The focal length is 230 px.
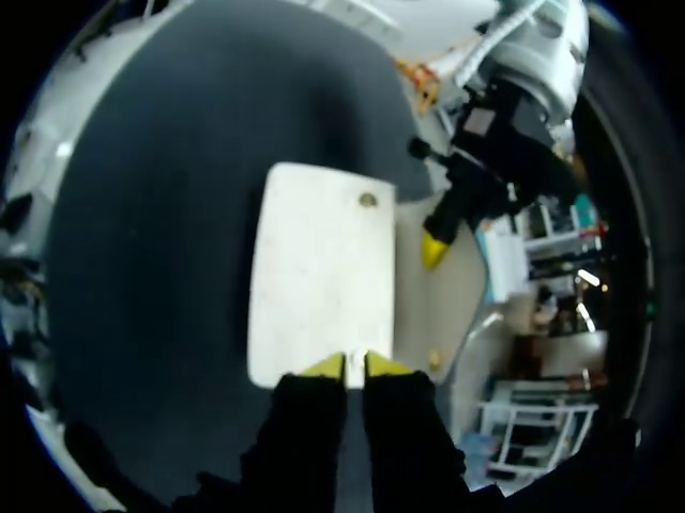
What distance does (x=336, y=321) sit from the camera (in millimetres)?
182

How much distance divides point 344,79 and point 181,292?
1.615 ft

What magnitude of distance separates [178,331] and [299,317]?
0.123 m

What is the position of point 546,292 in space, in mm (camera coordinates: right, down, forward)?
(2955, 401, 2560)

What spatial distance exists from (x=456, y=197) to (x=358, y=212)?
0.294ft

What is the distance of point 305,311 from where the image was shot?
0.175 metres

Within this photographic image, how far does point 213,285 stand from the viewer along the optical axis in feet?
0.631

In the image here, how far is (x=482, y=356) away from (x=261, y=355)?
3376mm

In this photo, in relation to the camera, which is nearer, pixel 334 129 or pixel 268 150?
pixel 268 150

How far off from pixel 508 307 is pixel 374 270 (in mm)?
3899

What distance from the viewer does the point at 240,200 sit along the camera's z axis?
8.68 inches

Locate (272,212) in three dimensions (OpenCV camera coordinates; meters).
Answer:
(-0.068, -0.046, 0.181)

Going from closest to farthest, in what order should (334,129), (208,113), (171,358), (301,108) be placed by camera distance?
(171,358) → (208,113) → (301,108) → (334,129)

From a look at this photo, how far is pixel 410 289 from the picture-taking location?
0.776ft

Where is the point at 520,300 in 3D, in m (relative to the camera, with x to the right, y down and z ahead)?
(2.680, 0.557, 2.920)

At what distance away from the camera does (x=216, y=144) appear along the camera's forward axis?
8.01 inches

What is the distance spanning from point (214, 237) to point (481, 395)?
3729 mm

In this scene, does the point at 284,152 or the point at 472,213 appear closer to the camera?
the point at 472,213

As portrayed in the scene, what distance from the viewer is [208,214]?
195 mm

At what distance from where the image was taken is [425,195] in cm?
47.9

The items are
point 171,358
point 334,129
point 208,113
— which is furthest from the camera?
point 334,129

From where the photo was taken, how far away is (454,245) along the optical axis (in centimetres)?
19.5
